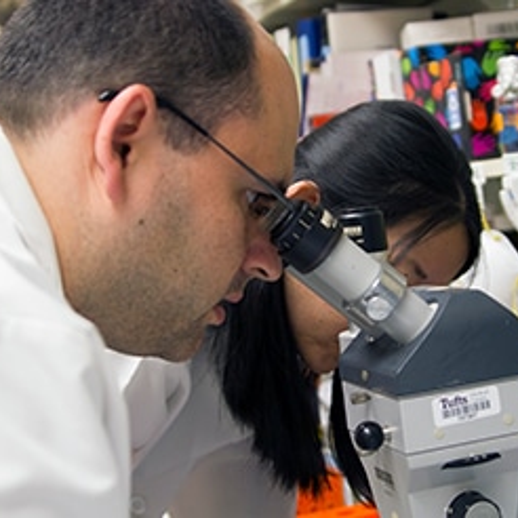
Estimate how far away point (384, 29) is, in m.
2.119
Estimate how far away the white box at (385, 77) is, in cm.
198.7
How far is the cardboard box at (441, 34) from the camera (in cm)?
191.7
